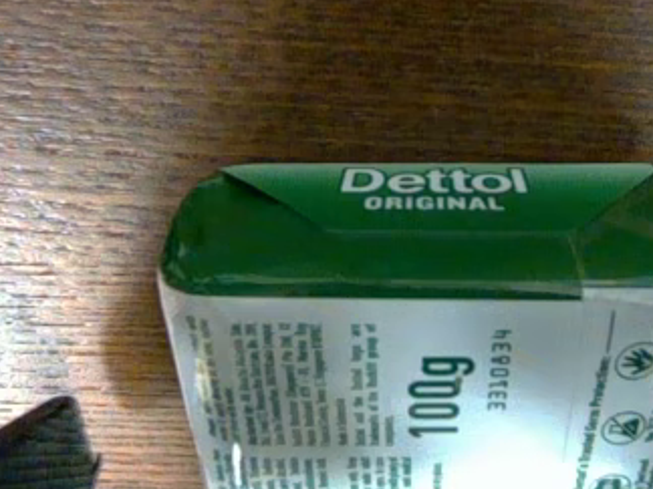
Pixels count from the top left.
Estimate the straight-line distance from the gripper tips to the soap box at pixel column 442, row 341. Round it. Around 0.04 metres to the soap box at pixel column 442, row 341.
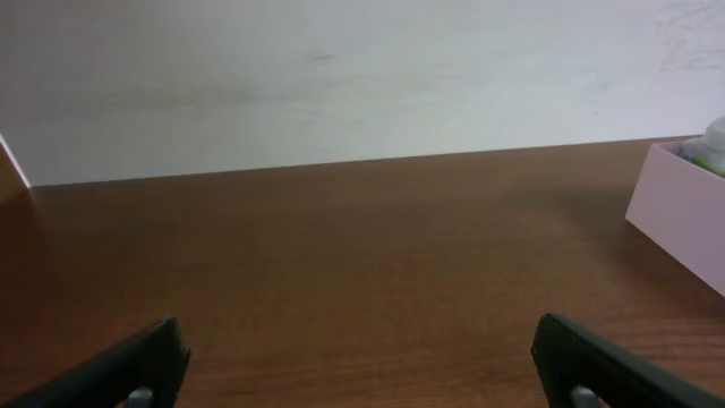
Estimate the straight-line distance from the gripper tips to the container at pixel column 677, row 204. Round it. Around 0.41 metres to the container at pixel column 677, row 204.
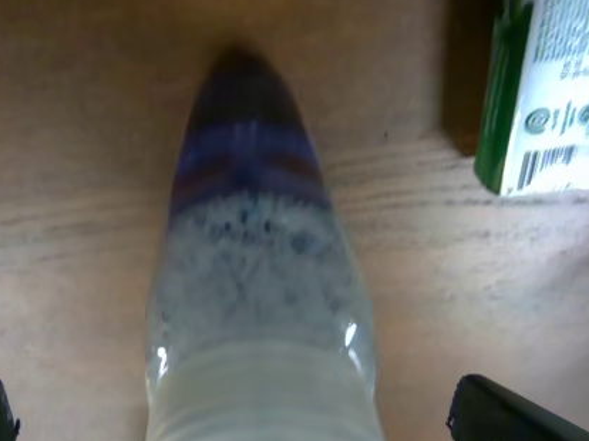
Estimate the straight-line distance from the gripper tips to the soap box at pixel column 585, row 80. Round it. Around 0.14 metres to the soap box at pixel column 585, row 80.
